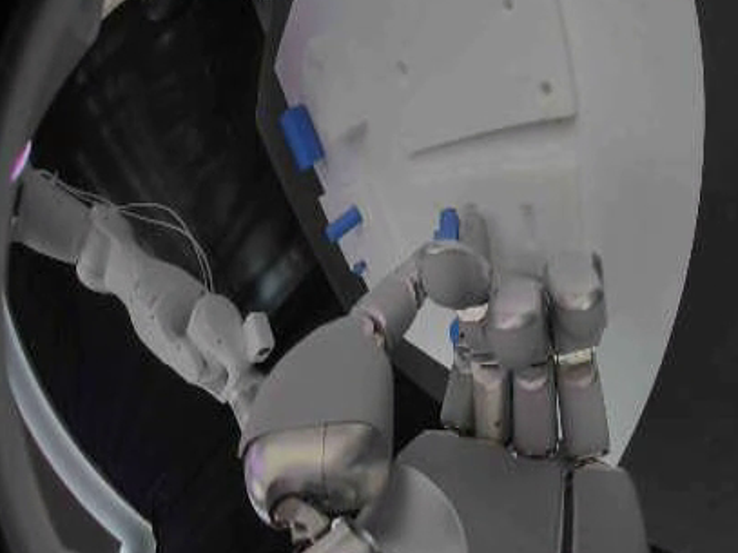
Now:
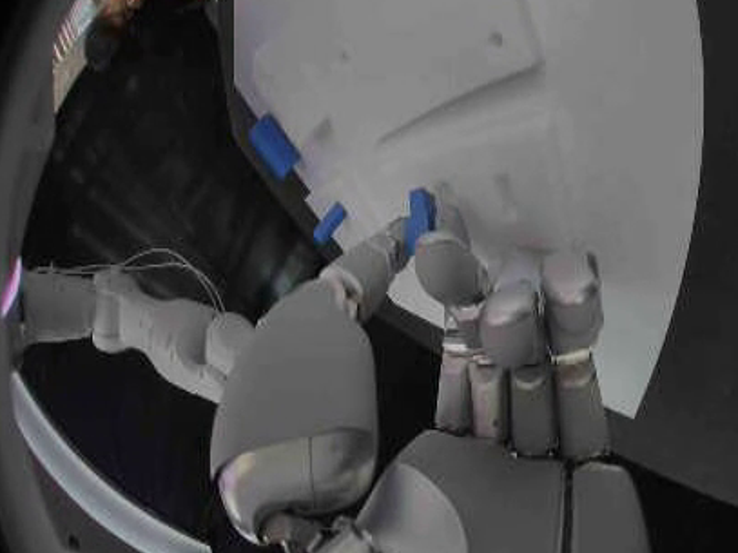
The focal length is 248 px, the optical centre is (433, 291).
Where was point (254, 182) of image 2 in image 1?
[265, 173]
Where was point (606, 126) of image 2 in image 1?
[621, 176]
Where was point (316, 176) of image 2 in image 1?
[337, 178]
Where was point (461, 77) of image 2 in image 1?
[508, 112]
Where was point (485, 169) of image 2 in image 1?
[512, 197]
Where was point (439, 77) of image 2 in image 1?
[489, 107]
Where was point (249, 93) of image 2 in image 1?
[287, 80]
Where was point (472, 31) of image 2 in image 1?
[525, 76]
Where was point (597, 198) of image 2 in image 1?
[606, 239]
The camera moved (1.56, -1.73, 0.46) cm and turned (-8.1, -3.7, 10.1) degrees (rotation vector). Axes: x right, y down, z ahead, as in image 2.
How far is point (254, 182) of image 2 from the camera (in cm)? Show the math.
Same point in image 1: (265, 173)
Lens distortion: too large to triangulate
Depth ≈ 53.6 cm
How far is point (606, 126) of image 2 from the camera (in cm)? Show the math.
Same point in image 1: (621, 176)
Lens distortion: too large to triangulate
Depth ≈ 6.4 cm
